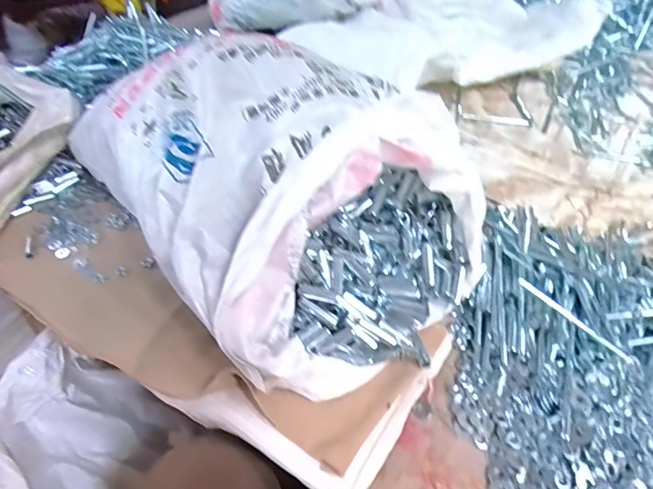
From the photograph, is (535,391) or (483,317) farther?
(483,317)

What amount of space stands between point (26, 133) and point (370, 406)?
0.640 meters

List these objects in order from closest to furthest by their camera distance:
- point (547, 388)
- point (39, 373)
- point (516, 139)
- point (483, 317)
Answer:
point (547, 388), point (483, 317), point (39, 373), point (516, 139)

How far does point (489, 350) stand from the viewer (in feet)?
1.513

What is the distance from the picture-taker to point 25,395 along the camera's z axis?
557 millimetres

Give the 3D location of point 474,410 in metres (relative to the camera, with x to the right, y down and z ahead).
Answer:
(0.142, 0.160, 0.419)

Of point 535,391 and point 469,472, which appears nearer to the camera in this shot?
point 469,472

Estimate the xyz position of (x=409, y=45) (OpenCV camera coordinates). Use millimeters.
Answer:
(152, -363, 794)

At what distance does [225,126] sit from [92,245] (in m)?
0.260

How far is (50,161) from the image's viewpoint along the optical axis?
26.56 inches

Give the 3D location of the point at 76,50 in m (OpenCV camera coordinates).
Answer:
(-0.487, -0.380, 0.838)

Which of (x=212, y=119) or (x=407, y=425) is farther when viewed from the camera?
(x=212, y=119)

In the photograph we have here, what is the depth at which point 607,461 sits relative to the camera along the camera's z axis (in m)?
0.375

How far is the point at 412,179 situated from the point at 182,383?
0.347m

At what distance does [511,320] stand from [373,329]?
15.1cm

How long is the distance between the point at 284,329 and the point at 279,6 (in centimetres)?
89.3

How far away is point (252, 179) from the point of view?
471 millimetres

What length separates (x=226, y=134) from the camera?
49.0 centimetres

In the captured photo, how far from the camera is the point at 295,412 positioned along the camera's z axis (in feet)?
1.359

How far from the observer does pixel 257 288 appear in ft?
1.309

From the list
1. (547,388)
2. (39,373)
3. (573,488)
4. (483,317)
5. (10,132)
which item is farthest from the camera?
(10,132)

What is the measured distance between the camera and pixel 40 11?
198.4 centimetres

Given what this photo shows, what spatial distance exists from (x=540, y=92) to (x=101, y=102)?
0.874 meters
